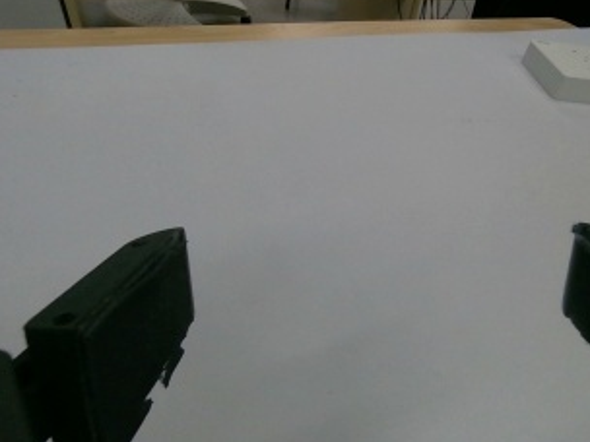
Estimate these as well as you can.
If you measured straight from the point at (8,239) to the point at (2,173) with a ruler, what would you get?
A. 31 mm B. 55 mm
B
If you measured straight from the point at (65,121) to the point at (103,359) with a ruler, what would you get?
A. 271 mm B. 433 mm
A
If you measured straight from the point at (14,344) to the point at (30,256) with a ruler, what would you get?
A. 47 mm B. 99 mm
A
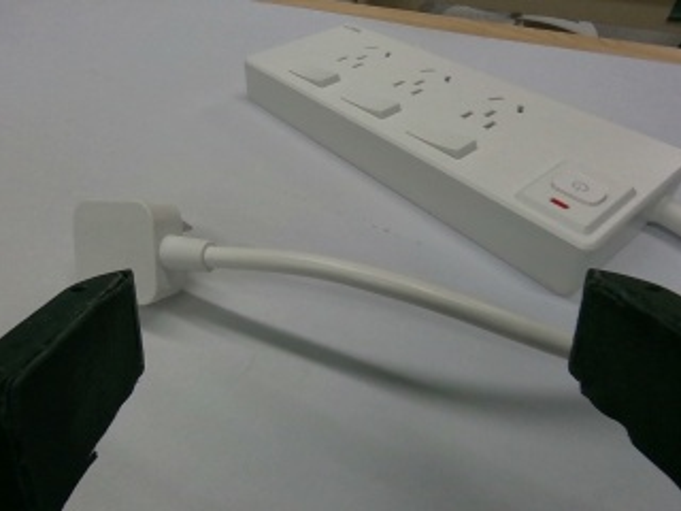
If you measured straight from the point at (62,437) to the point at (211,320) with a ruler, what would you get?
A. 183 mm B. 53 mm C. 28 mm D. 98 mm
D
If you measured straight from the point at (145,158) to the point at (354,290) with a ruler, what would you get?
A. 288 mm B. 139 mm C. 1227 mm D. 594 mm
B
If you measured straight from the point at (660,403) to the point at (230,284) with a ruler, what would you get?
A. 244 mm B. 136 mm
B
